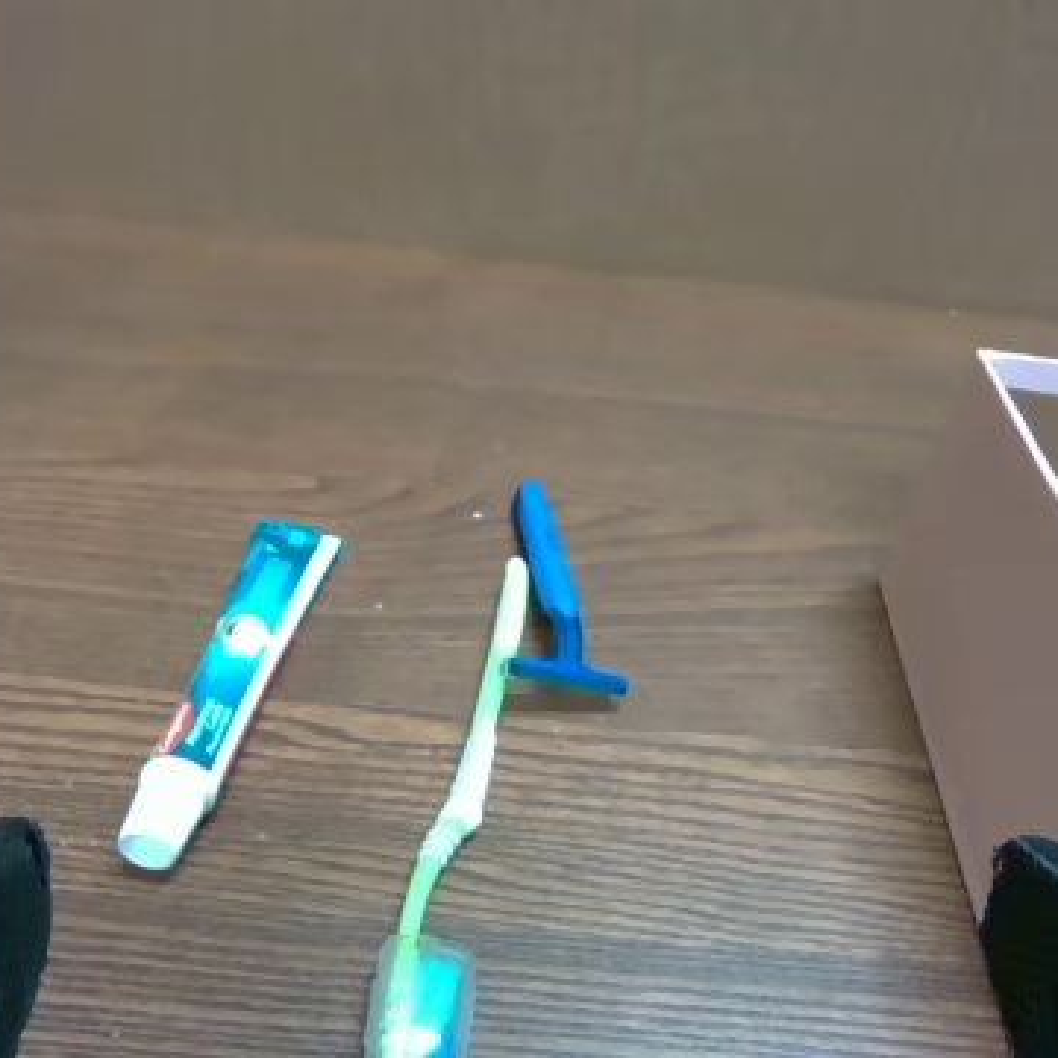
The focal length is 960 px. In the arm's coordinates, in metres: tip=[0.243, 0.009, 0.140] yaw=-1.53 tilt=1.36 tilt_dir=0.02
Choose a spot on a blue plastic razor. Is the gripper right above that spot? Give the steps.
Blue plastic razor: at (559, 671)
Where the gripper would land: below the picture
Gap right in the picture ≈ 0.026 m
Gap up in the picture ≈ 0.165 m
Picture right, in the arm's axes = (cos(yaw), sin(yaw)) = (cos(-1.53), sin(-1.53)) = (0.041, -0.999)
Picture up, in the arm's axes = (-sin(yaw), cos(yaw)) = (0.999, 0.041)
Move = gap right × picture right + gap up × picture up = 0.026 × (0.041, -0.999) + 0.165 × (0.999, 0.041) = (0.166, -0.019) m
Goal = tip + move = (0.243, 0.009) + (0.166, -0.019) = (0.409, -0.010) m
Distance to move = √(0.166² + (-0.019)²) = 0.167 m
Lined up (within 0.02 m)? 0.167 ≥ 0.02, so no
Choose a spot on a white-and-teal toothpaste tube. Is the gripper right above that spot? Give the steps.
White-and-teal toothpaste tube: at (292, 559)
Where the gripper would land: below the picture
Gap right in the picture ≈ -0.070 m
Gap up in the picture ≈ 0.208 m
Picture right, in the arm's axes = (cos(yaw), sin(yaw)) = (cos(-1.53), sin(-1.53)) = (0.041, -0.999)
Picture up, in the arm's axes = (-sin(yaw), cos(yaw)) = (0.999, 0.041)
Move = gap right × picture right + gap up × picture up = -0.070 × (0.041, -0.999) + 0.208 × (0.999, 0.041) = (0.205, 0.078) m
Goal = tip + move = (0.243, 0.009) + (0.205, 0.078) = (0.448, 0.087) m
Distance to move = √(0.205² + 0.078²) = 0.219 m
Lined up (within 0.02 m)? 0.219 ≥ 0.02, so no
